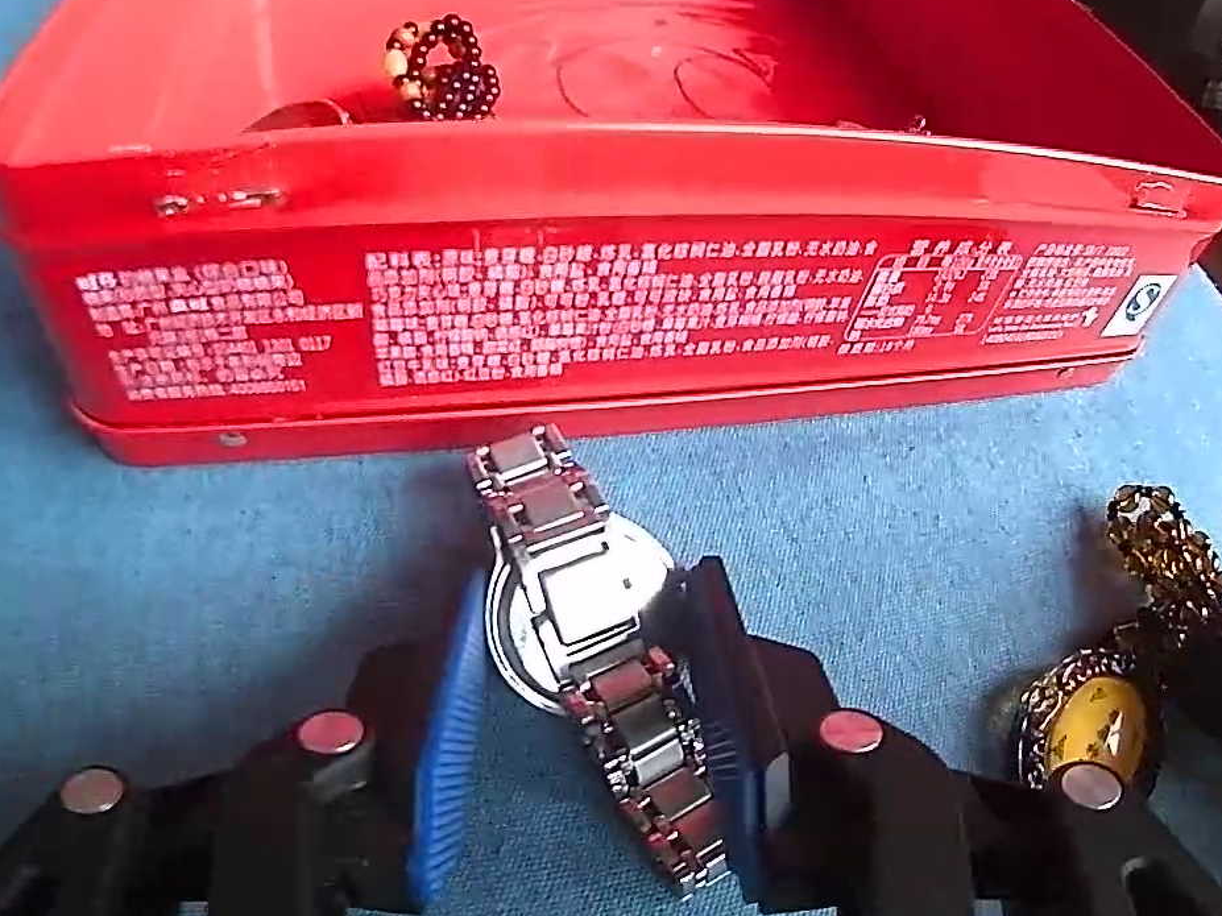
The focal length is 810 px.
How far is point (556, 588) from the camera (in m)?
0.111
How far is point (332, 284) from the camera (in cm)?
11.0
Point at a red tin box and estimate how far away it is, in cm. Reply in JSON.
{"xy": [701, 214], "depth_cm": 11.2}
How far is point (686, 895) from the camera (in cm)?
9.8
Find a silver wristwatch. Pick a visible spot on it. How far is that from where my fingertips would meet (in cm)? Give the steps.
Where the fingertips would meet: pixel (586, 583), depth ≈ 13.1 cm
Silver wristwatch: pixel (576, 577), depth ≈ 11.1 cm
Ahead = object depth − fingertip depth = 11.1 − 13.1 = -2.0 cm
Right of the fingertips ≈ -0.1 cm
Down from the fingertips ≈ -0.6 cm
Straight-line distance = √(ahead² + right² + down²) = √((-2.0)² + (-0.1)² + (-0.6)²) = 2.1 cm
